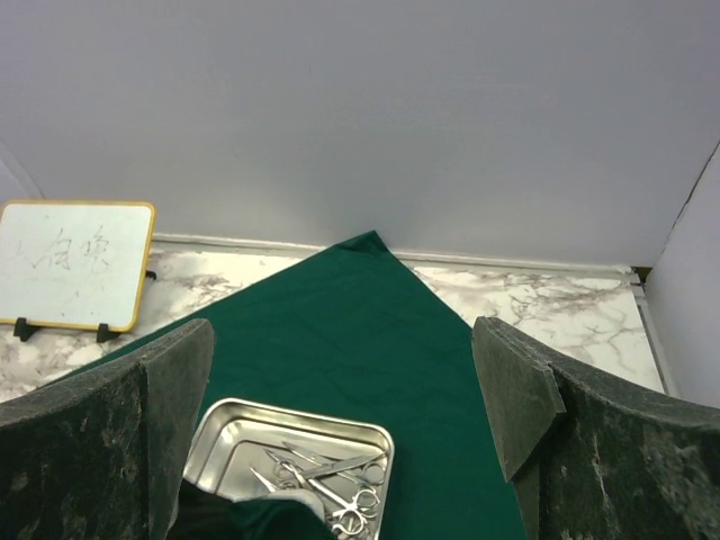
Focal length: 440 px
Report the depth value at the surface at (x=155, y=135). 0.724 m
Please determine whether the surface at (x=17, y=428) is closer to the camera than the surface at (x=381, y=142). yes
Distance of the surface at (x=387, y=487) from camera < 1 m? yes
